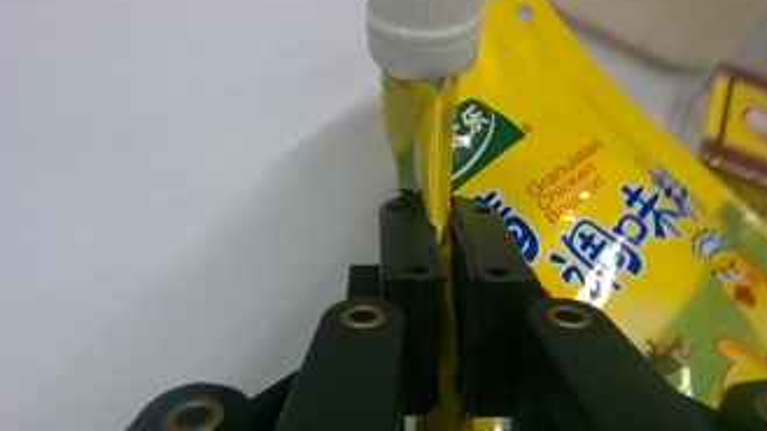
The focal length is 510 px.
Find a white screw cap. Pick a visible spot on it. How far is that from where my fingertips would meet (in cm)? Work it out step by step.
Where the fingertips would meet: at (423, 241), depth ≈ 10.8 cm
White screw cap: at (423, 15), depth ≈ 8.4 cm
Ahead = object depth - fingertip depth = 8.4 - 10.8 = -2.4 cm
Right of the fingertips ≈ -0.1 cm
Down from the fingertips ≈ -3.7 cm
Straight-line distance = √(ahead² + right² + down²) = √((-2.4)² + (-0.1)² + (-3.7)²) = 4.4 cm
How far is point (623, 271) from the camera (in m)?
0.113
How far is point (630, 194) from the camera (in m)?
0.128
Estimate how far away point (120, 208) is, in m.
0.155
